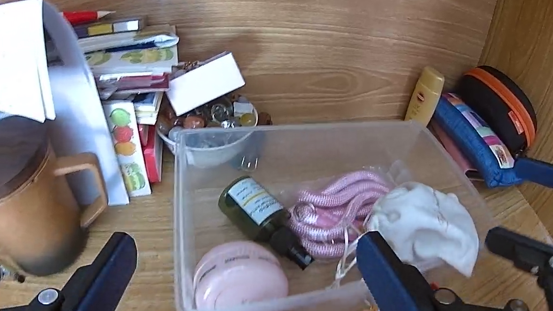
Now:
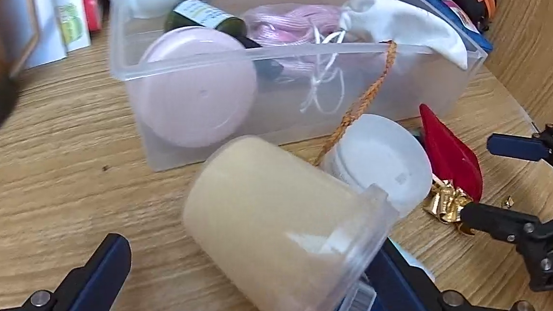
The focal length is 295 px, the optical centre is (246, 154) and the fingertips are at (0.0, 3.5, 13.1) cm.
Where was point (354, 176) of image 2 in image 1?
out of view
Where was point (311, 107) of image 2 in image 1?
[332, 300]
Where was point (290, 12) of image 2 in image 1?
[331, 186]
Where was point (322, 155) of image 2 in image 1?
out of view
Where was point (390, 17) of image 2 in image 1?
[412, 230]
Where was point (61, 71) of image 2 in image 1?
[126, 219]
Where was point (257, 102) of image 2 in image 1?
[286, 301]
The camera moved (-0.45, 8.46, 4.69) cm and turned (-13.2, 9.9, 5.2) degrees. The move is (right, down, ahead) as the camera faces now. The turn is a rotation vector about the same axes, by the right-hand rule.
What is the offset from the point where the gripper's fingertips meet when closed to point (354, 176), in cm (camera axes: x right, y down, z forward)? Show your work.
In image 1: out of view, so can't triangulate
Depth by eye ≈ 14.2 cm
Right of the camera ≈ 5.4 cm
Down from the camera ≈ 1.1 cm
From the fingertips = (right, down, depth) − fingertips = (5.4, 1.1, 14.2) − (0.0, 3.5, 13.1) = (5.4, -2.4, 1.1) cm
Would closing now pinch that exact spot? no
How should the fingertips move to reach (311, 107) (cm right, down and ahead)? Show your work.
In image 1: (332, 300)
Lens distortion: too large to triangulate
Depth by eye ≈ 15.9 cm
Right of the camera = (x − centre x) × depth / focal length = (311 − 246) × 15.9 / 295 = 3.5 cm
Down from the camera = (y − centre y) × depth / focal length = (107 − 154) × 15.9 / 295 = -2.5 cm
From the fingertips = (right, down, depth) − fingertips = (3.5, -2.5, 15.9) − (0.0, 3.5, 13.1) = (3.5, -6.0, 2.8) cm
Would closing now pinch that exact spot? no
